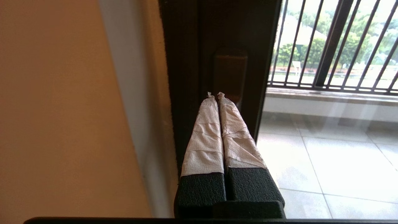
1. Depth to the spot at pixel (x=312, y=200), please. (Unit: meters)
It's 1.314 m away.
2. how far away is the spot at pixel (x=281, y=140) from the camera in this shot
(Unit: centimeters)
Roughly 177.1 cm from the viewpoint.
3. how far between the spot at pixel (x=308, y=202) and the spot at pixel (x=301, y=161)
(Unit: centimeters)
Somewhere around 34.8 cm.
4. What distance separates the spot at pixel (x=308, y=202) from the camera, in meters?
Approximately 1.307 m.
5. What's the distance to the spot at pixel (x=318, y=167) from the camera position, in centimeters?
The depth is 152.6 cm.
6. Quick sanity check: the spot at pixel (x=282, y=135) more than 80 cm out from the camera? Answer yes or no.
yes
